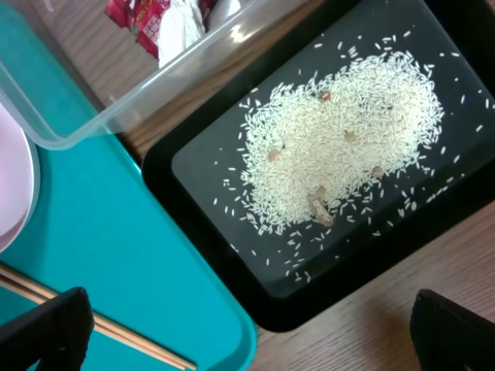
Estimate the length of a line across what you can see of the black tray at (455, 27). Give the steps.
Actual size ~ 19.5 cm
Edge pixels: (279, 41), (423, 244)
Size in the image = sqrt((423 - 279)**2 + (244 - 41)**2) = 249 px
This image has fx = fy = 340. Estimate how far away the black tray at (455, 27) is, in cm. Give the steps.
Distance from the camera = focal length * actual size / size in the image = 340 * 19.5 / 249 = 26.6 cm
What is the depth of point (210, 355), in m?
0.33
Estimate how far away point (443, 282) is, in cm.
29.7
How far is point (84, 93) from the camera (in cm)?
29.7
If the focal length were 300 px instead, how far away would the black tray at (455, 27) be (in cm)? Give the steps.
Distance from the camera = focal length * actual size / size in the image = 300 * 19.5 / 249 = 23.5 cm
